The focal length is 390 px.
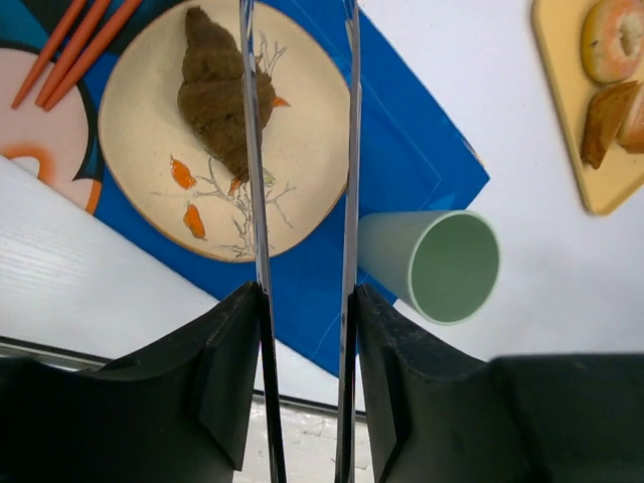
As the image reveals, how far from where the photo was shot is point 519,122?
0.459 m

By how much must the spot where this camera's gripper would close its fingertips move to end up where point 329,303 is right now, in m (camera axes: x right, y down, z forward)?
(0.011, 0.040, 0.248)

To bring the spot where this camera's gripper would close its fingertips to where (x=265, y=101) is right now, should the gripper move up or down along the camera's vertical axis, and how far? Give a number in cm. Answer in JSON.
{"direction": "up", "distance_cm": 12.7}

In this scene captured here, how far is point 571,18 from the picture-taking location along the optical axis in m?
0.460

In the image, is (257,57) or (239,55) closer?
(239,55)

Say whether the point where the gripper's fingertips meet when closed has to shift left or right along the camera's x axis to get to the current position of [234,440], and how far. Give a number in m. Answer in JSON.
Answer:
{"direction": "left", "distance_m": 0.021}

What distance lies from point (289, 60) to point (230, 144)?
0.307ft

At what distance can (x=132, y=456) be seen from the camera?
6.0cm

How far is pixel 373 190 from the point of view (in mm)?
395

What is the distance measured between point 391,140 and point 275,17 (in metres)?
0.153

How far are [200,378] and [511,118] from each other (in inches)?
18.76

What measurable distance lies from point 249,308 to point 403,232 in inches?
7.51

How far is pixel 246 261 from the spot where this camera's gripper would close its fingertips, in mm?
197

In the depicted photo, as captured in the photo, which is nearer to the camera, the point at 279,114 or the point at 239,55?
the point at 239,55

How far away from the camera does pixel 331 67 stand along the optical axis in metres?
0.335

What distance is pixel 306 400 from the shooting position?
1.351 feet

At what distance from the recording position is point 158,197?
308mm

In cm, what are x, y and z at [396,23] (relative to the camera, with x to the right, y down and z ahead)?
(7.0, -21.6, 37.7)

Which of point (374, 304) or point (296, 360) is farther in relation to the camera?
point (296, 360)

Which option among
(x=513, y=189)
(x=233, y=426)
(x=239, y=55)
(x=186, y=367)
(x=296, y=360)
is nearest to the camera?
(x=186, y=367)

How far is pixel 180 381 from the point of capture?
0.074m

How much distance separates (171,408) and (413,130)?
37.8cm

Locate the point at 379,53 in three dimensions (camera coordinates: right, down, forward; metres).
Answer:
(0.052, -0.182, 0.369)

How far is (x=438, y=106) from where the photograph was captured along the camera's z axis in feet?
1.334

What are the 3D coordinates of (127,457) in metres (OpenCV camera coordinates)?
(-0.030, 0.032, 0.059)

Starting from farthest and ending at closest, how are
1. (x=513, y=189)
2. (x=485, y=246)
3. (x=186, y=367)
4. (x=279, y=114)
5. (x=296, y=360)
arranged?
(x=513, y=189) → (x=296, y=360) → (x=279, y=114) → (x=485, y=246) → (x=186, y=367)

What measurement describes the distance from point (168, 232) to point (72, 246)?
0.247 feet
